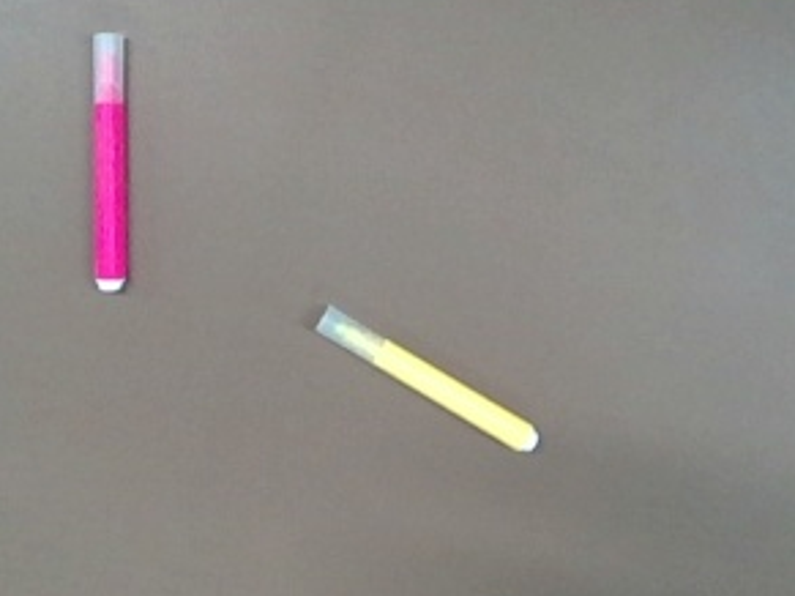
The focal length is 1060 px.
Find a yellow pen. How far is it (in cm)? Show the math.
Position in the image: (361, 340)
Edge pixels: (324, 317), (537, 446)
Size in the image = sqrt((537 - 324)^2 + (446 - 317)^2) = 249 px
True size ≈ 13.3 cm
Depth = focal length * true size / size in the image = 1060 * 13.3 / 249 = 56.6 cm
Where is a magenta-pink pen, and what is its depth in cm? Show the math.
Position in the image: (113, 45)
Edge pixels: (110, 34), (110, 291)
Size in the image = 291 - 34 = 257 px
True size ≈ 13.3 cm
Depth = focal length * true size / size in the image = 1060 * 13.3 / 257 = 54.9 cm
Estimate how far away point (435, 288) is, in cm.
56.1
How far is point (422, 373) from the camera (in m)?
0.561
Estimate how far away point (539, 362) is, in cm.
56.4
